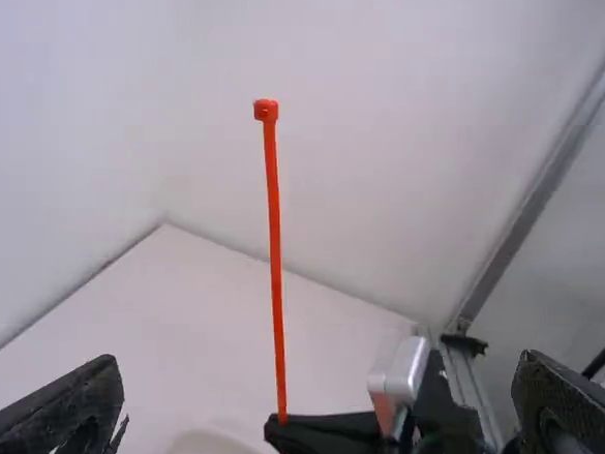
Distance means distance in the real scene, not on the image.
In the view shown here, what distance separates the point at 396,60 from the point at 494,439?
0.737m

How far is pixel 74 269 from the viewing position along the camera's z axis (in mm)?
716

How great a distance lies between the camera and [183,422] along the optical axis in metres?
0.558

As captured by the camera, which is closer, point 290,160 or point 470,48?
point 470,48

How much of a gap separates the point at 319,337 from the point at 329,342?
0.93 inches

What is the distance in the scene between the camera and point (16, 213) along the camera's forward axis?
1.747 ft

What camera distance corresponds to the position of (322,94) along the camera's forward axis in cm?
87.1

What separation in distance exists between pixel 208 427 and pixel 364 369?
0.360m

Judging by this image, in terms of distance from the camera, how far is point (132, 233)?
35.25 inches

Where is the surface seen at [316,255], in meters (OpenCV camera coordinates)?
(0.037, 0.072, 1.010)

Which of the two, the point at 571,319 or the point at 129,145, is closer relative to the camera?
the point at 129,145

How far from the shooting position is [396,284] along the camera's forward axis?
100.4 centimetres

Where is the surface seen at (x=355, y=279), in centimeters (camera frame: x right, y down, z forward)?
(13.4, 13.3, 101.6)

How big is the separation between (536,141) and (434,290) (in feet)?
1.344

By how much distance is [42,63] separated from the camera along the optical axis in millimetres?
491

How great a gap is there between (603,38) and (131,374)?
1026mm

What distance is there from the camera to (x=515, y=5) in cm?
75.6

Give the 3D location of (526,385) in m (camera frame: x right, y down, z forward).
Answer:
(0.050, 0.035, 0.087)

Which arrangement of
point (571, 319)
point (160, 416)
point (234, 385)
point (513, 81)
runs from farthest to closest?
point (571, 319), point (513, 81), point (234, 385), point (160, 416)

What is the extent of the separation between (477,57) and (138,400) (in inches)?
33.71

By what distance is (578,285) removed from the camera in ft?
3.022

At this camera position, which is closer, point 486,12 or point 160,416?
point 160,416

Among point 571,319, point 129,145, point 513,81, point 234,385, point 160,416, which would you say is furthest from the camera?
point 571,319
